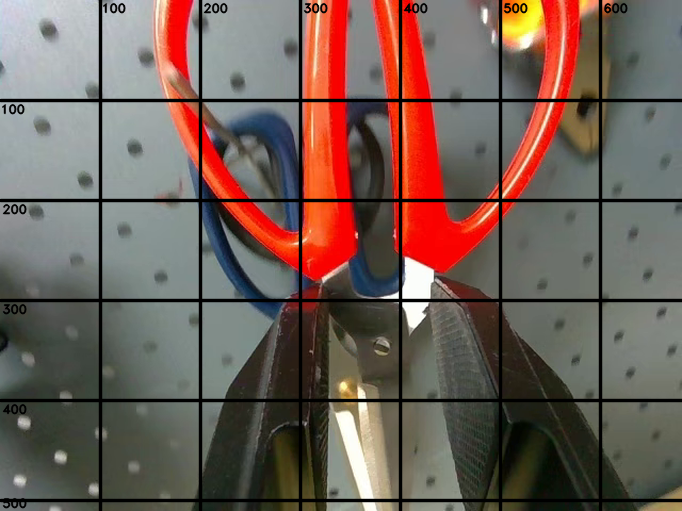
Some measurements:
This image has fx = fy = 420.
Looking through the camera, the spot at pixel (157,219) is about 18.5 cm away.
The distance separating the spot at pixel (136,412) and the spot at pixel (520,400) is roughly 20.5 cm.
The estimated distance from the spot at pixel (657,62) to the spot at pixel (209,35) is 19.5 cm.
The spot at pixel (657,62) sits 18.5 cm from the camera.
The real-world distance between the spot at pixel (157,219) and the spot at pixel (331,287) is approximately 11.4 cm.
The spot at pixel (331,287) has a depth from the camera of 10.5 cm.
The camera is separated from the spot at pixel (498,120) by 18.6 cm.
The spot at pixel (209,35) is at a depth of 16.7 cm.
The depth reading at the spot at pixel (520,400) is 6.3 cm.
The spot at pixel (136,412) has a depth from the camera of 21.1 cm.
